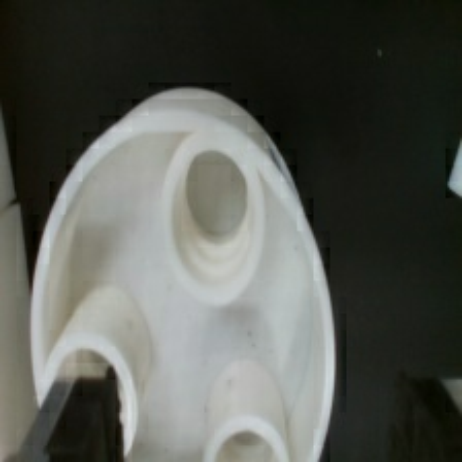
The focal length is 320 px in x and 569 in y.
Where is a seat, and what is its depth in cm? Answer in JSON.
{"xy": [186, 310], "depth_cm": 12.7}
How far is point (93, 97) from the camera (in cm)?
12.2
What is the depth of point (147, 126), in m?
0.09
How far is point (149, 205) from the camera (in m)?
0.12
